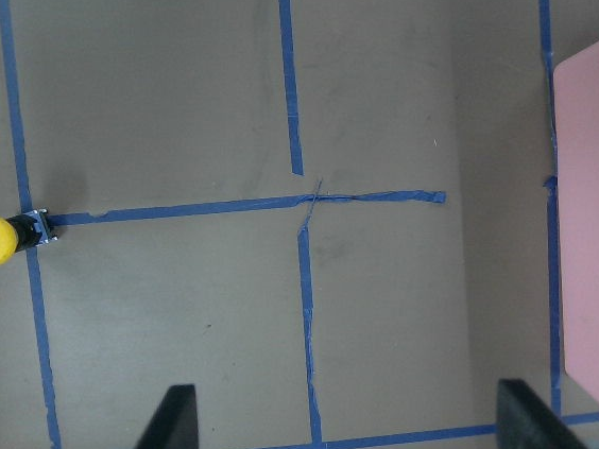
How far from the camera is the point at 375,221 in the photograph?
0.455 meters

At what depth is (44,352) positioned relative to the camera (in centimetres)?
45.6

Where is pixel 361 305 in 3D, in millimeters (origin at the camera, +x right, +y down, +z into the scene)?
(58, 75, 462)

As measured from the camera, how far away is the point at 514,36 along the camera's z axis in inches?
17.39

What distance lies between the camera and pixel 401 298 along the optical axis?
0.463m

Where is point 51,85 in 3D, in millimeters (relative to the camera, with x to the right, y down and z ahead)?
(-217, -122, 431)

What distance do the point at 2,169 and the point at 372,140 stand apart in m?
0.330

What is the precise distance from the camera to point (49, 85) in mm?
431

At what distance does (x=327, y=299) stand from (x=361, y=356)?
0.208 ft

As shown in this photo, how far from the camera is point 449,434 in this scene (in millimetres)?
479

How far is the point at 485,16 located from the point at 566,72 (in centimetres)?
8.7

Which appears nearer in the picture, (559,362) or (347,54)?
(347,54)

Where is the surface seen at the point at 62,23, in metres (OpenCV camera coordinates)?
(-0.206, -0.174, 0.426)

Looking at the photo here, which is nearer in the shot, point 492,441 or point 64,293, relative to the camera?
point 64,293

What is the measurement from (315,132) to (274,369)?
22.4 cm

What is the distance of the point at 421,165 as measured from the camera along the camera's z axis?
0.451m

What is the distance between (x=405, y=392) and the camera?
47.2 centimetres

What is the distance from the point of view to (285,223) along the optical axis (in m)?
0.452

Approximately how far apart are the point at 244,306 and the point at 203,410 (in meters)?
0.107

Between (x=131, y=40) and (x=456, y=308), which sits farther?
(x=456, y=308)

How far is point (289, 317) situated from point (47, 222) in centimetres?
23.4
